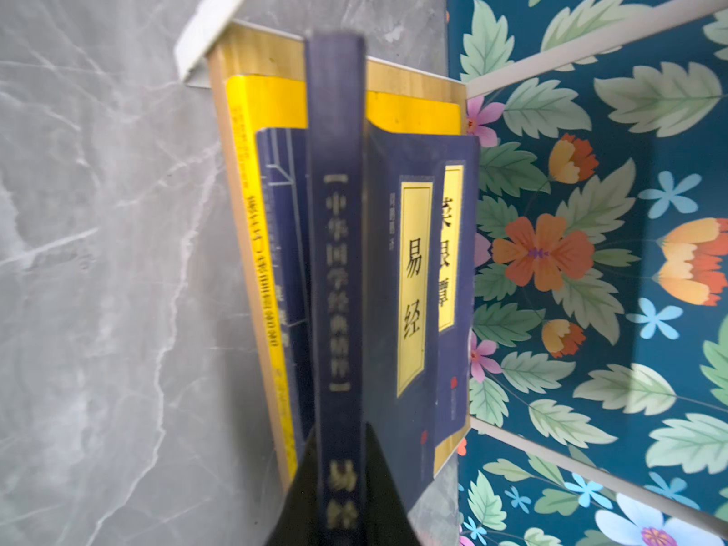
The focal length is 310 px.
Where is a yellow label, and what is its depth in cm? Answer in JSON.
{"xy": [415, 235], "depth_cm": 14.2}
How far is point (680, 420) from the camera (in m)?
0.26
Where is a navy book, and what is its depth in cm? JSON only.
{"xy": [336, 50], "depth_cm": 5.3}
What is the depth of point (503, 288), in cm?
33.1
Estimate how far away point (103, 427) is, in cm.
12.8
